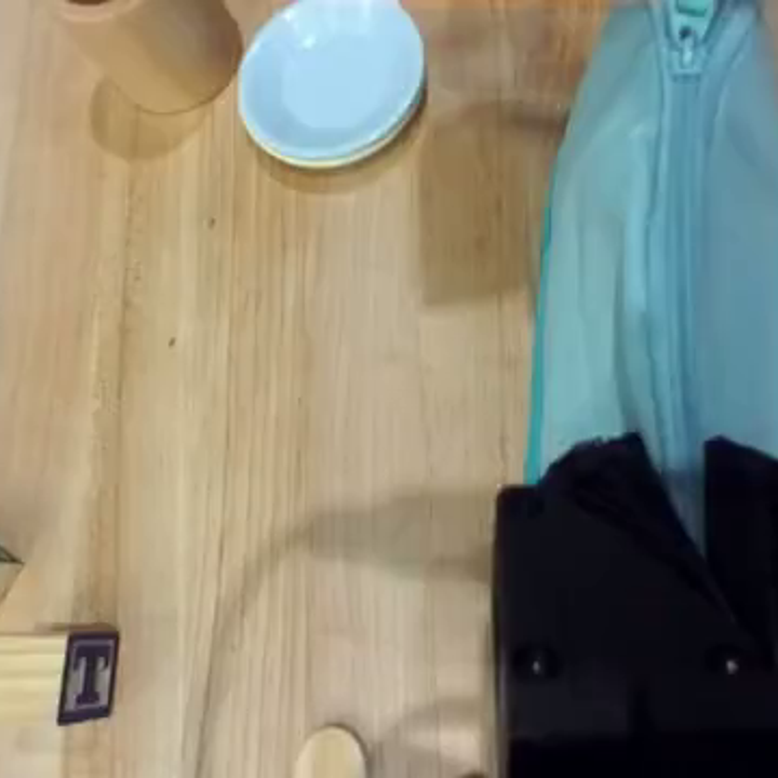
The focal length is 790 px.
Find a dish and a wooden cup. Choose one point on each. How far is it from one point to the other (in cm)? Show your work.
Dish: at (331, 81), depth ≈ 32.6 cm
Wooden cup: at (154, 46), depth ≈ 31.0 cm
Offset in the image plane ≈ 6.7 cm
Depth offset = 32.6 - 31.0 = 1.6 cm
Total distance = √(offset in the image plane² + depth offset²) = √(6.7² + 1.6²) = 6.9 cm
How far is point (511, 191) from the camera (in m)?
0.310
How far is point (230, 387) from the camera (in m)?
0.306
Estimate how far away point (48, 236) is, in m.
0.339
